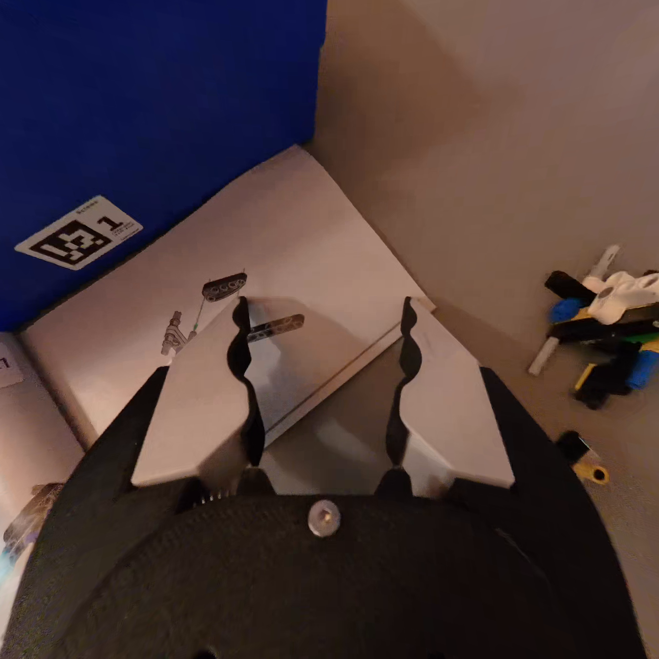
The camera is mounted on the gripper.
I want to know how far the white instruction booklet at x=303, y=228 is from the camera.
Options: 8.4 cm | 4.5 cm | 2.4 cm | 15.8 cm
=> 15.8 cm
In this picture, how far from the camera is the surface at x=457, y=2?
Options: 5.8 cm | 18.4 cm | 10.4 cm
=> 18.4 cm
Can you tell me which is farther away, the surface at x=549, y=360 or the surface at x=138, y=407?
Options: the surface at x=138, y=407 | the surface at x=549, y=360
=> the surface at x=549, y=360
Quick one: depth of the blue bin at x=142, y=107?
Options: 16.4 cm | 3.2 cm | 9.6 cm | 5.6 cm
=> 9.6 cm
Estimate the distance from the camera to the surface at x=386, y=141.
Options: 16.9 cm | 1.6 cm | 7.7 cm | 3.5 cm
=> 16.9 cm
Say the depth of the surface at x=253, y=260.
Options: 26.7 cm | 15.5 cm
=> 15.5 cm
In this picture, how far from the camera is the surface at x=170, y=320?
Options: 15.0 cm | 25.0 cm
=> 15.0 cm
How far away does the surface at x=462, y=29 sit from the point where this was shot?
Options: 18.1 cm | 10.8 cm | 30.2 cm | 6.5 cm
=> 18.1 cm
